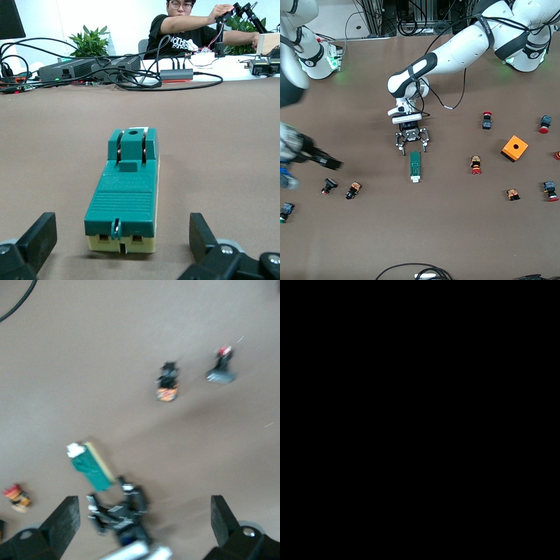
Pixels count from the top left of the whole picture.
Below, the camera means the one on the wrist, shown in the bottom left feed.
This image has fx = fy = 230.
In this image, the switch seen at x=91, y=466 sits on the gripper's left.
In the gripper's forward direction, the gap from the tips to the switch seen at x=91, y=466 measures 346 mm.
